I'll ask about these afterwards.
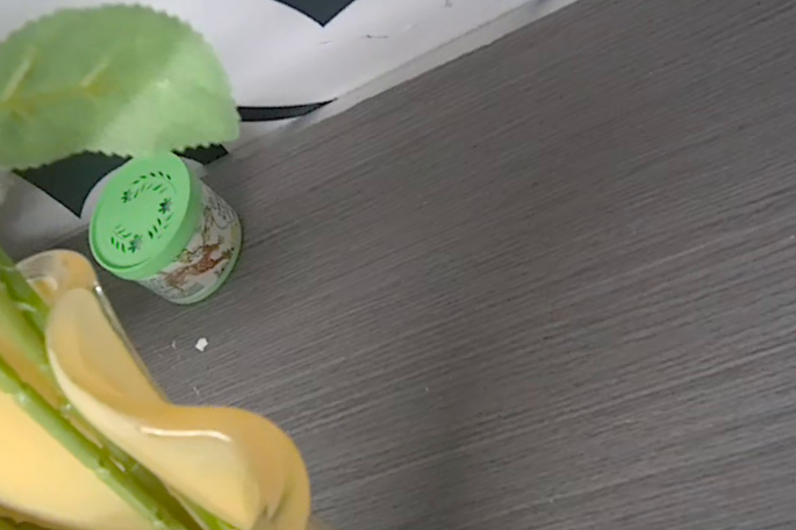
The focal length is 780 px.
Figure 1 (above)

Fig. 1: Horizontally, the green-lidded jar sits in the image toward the left.
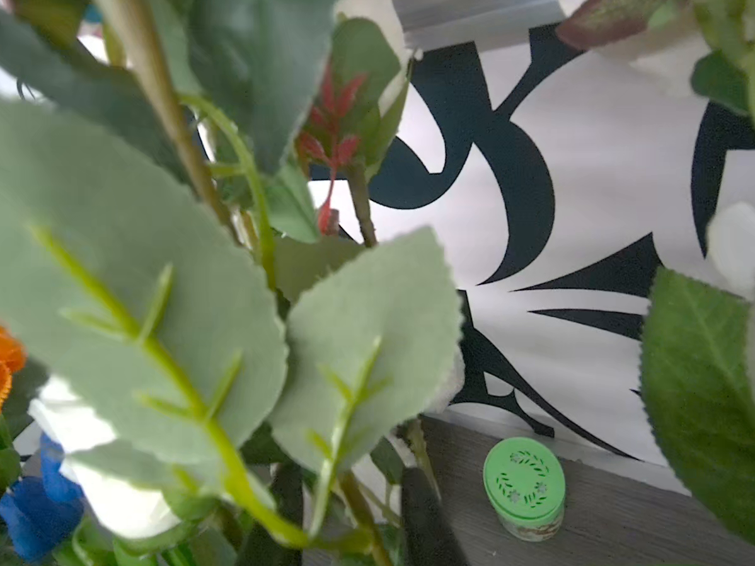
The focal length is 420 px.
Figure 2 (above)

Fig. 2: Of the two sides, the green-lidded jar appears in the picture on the right.
